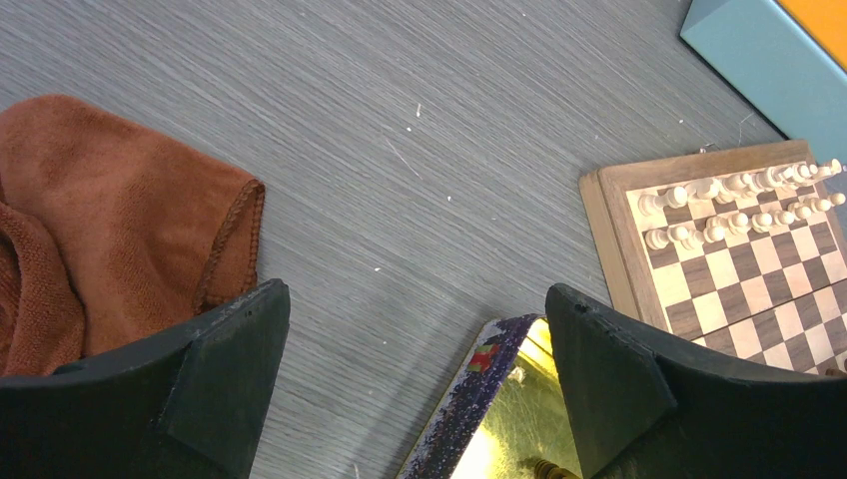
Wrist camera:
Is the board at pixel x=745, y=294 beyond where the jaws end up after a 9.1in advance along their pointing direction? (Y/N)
N.
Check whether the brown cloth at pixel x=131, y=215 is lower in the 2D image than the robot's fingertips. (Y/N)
N.
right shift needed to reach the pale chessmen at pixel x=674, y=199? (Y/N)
Y.
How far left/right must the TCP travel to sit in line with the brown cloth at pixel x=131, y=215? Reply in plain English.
Close to 5.0in to the left.
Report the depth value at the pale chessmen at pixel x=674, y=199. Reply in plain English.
Somewhere near 13.1in.
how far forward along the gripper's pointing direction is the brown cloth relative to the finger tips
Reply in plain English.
I'd say 2.0in.
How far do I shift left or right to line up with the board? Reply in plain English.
Something like 10.6in to the right.
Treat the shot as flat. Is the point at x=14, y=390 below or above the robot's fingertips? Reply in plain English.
The point at x=14, y=390 appears below the robot's fingertips in the shot.
